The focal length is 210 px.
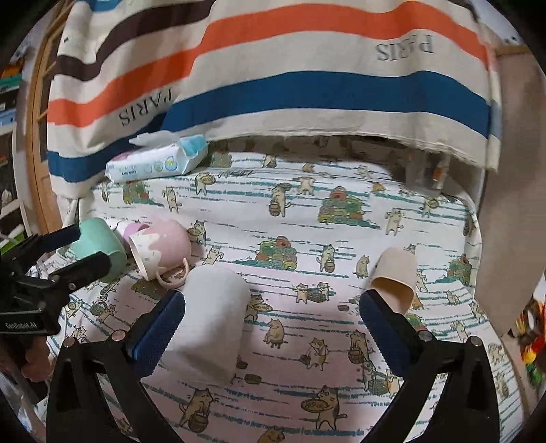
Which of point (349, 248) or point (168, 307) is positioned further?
point (349, 248)

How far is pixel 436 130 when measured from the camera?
19.4cm

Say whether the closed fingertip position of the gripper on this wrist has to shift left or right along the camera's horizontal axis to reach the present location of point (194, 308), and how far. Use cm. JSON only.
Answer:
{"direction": "left", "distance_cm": 7.5}

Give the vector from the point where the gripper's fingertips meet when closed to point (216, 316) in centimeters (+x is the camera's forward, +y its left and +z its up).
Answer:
(5.0, 5.4, -4.5)

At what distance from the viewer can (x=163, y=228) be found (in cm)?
30.9

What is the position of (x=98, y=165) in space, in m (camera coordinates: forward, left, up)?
(0.329, 0.388, 0.144)

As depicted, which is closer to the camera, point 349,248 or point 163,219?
point 349,248

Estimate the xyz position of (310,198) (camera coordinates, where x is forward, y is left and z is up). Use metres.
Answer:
(0.319, -0.058, 0.049)

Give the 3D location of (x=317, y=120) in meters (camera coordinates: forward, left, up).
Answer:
(0.298, -0.071, 0.175)

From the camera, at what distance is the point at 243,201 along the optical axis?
1.107ft

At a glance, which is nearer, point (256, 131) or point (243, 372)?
point (243, 372)

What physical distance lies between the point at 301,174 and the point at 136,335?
323 mm

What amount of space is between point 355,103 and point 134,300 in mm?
473

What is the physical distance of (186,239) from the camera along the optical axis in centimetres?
32.9

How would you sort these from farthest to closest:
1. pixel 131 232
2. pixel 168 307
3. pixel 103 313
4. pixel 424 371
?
pixel 131 232 > pixel 103 313 > pixel 168 307 > pixel 424 371

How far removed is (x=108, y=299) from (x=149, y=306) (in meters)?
0.09

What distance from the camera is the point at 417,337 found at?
0.06 meters

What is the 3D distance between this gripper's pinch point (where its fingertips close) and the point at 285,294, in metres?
0.19

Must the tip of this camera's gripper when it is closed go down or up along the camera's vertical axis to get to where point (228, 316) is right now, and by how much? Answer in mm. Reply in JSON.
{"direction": "down", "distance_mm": 48}

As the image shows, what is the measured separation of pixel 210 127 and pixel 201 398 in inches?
17.41

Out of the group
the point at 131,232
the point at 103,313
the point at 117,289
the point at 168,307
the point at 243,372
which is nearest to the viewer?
the point at 168,307

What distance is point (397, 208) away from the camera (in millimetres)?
304

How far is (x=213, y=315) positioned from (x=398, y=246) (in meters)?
0.33

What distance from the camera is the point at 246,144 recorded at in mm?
445

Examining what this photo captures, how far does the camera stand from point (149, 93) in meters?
0.30

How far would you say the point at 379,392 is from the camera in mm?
150

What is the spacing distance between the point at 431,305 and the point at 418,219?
153 millimetres
